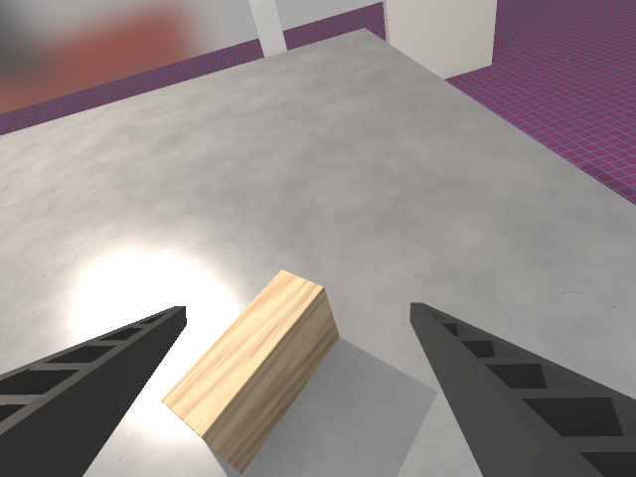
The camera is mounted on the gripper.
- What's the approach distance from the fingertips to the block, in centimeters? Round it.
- 2 centimeters.
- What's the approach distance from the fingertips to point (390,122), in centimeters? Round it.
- 30 centimeters.
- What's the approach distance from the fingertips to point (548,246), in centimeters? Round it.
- 10 centimeters.
